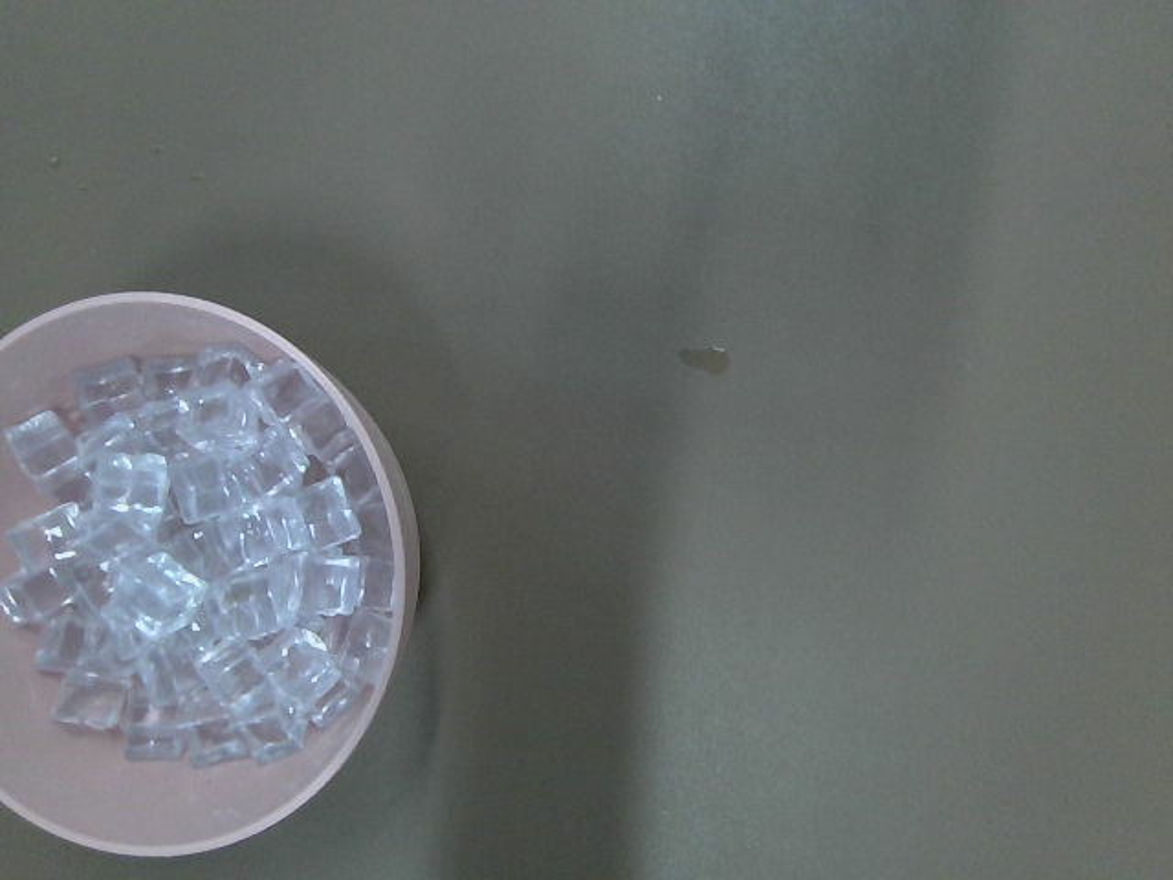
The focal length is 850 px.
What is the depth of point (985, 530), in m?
0.353
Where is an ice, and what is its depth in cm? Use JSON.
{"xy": [92, 697], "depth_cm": 34.9}
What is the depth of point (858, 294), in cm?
36.0
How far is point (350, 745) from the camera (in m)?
0.292
